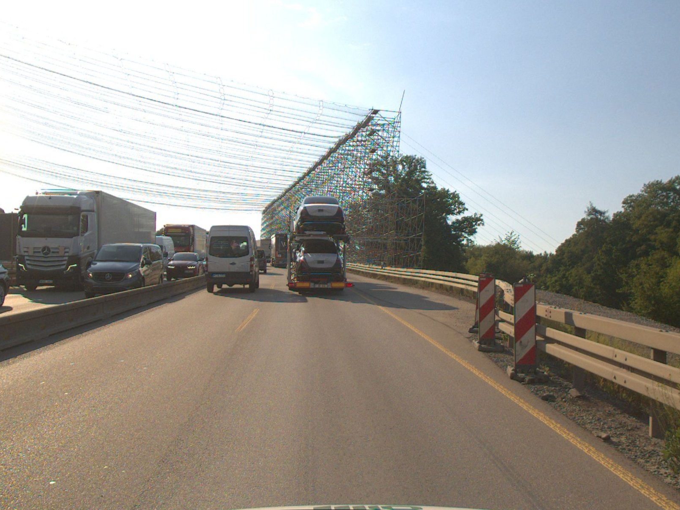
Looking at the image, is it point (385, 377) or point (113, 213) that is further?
point (113, 213)

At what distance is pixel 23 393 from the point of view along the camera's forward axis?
296 inches

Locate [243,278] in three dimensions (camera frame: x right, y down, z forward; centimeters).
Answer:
(-378, 89, 2682)

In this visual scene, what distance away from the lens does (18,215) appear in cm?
3027

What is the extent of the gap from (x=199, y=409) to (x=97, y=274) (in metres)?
17.7

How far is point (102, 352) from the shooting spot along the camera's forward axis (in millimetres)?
10747

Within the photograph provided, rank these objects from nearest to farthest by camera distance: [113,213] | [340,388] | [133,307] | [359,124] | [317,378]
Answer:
[340,388]
[317,378]
[133,307]
[113,213]
[359,124]

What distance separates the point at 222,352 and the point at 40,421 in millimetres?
4468

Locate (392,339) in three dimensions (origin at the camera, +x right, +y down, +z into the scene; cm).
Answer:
(98, 150, 1277)

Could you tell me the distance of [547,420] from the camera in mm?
6577

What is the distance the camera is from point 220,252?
88.1ft

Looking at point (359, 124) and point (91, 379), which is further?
point (359, 124)

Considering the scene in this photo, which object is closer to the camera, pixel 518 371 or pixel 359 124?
pixel 518 371

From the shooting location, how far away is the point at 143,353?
10612 mm

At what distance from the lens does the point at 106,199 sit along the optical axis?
2998cm

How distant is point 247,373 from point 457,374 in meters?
2.78

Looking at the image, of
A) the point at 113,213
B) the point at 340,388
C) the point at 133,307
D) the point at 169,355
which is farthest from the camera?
the point at 113,213

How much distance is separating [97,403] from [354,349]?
5.28 meters

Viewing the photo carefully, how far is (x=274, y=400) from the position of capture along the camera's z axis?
7355 millimetres

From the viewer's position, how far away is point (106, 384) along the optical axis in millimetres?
8114

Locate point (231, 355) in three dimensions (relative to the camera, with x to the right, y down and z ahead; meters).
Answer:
(-1.65, 1.47, 10.49)

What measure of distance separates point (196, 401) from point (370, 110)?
221 feet

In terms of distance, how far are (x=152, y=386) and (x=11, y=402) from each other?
5.03 ft
